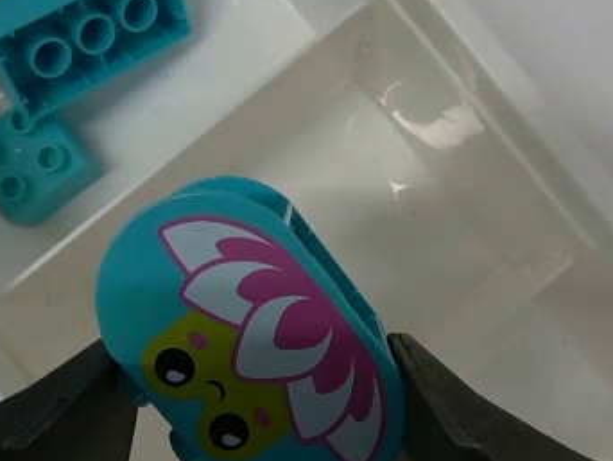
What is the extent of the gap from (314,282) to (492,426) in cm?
3.8

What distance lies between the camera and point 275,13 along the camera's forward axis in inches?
10.01

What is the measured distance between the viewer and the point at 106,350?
0.410ft

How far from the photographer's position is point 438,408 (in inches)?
3.89

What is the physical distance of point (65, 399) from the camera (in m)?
0.10

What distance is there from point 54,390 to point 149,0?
0.16 metres

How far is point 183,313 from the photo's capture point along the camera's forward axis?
0.384 ft

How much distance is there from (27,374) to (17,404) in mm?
102

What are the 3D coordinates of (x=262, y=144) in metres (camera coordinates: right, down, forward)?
(-0.015, -0.029, 0.243)

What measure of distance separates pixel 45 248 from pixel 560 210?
0.17 meters

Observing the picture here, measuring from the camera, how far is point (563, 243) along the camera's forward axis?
0.19 meters

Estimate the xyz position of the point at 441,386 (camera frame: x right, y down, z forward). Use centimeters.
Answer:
(2.1, 2.4, 10.8)

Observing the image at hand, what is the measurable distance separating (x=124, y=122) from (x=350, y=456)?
6.68 inches

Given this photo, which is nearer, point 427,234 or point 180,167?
point 180,167

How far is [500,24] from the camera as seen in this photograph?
0.833 ft

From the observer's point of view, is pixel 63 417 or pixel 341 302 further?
pixel 341 302

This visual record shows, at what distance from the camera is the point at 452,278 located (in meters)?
0.24

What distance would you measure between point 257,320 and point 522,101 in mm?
86

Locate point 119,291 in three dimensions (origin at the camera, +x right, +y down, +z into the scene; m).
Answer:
(-0.032, 0.010, 0.117)

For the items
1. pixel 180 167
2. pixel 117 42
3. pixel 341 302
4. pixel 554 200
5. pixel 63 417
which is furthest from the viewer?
pixel 117 42

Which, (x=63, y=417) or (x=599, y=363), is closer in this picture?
(x=63, y=417)

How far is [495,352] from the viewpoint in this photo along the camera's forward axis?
24.3cm

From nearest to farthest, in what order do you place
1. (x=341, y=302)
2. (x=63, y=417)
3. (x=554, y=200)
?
(x=63, y=417) → (x=341, y=302) → (x=554, y=200)
